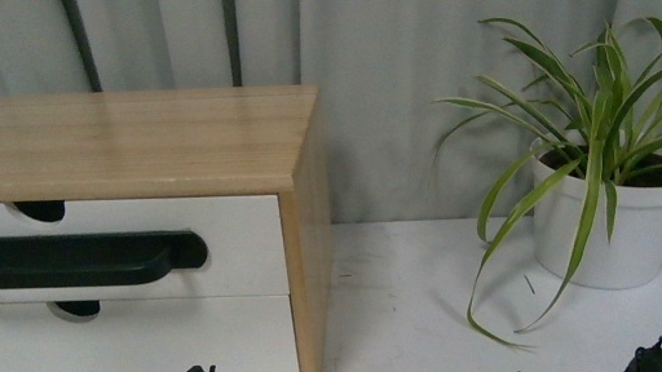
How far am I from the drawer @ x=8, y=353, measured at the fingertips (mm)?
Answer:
Around 415 millimetres, I'd say.
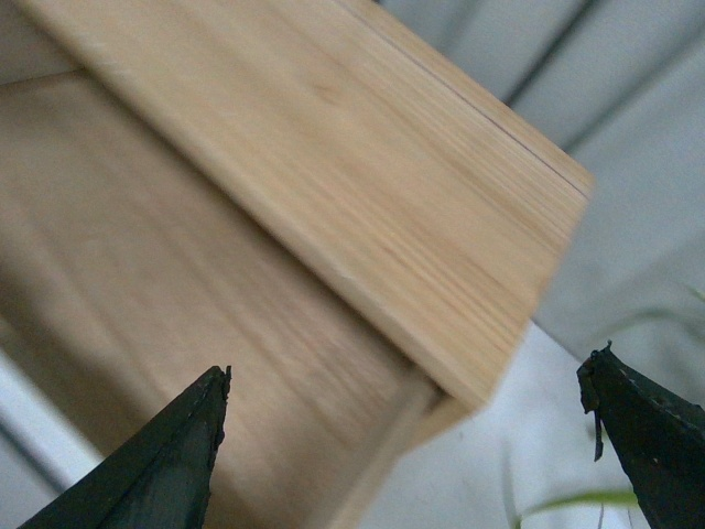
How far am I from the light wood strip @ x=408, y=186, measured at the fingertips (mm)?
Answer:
Around 155 millimetres, I'd say.
